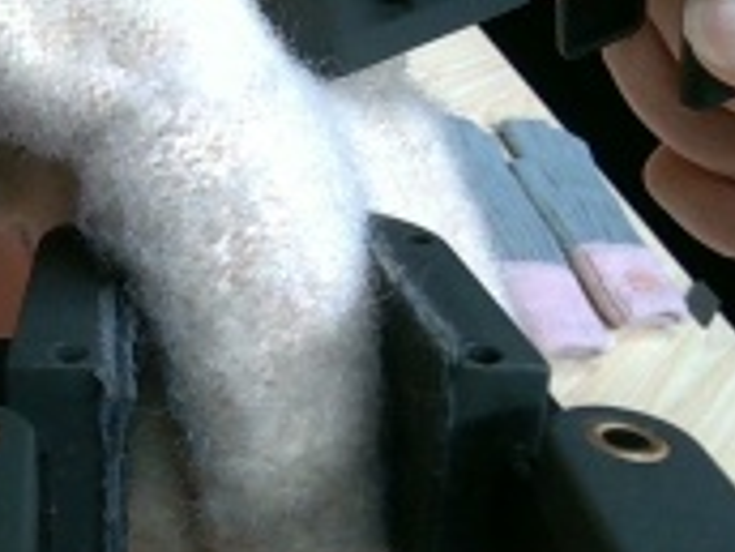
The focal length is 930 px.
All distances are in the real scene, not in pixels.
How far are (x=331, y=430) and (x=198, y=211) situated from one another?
24 millimetres

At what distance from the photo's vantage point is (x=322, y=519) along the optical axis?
0.291ft

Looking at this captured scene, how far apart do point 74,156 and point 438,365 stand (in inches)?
1.52

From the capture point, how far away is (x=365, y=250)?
0.309ft

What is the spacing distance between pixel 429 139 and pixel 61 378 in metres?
0.068

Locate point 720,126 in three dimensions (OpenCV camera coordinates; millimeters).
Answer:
(62, -28, 187)

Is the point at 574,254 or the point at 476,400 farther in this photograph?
the point at 574,254

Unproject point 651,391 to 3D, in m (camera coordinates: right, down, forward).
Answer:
(0.150, 0.063, 0.561)

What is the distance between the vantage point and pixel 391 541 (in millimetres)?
92

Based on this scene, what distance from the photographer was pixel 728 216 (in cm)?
19.4

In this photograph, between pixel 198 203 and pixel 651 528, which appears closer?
pixel 651 528

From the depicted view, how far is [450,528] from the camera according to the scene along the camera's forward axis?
81 millimetres

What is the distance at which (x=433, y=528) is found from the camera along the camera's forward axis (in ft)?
0.265

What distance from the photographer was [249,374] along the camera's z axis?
0.278 feet

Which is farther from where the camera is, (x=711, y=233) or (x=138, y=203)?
(x=711, y=233)

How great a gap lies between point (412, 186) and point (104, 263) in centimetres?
4.4

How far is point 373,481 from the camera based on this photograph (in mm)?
91

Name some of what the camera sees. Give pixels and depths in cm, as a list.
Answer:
- glove (190,147): 8.5 cm
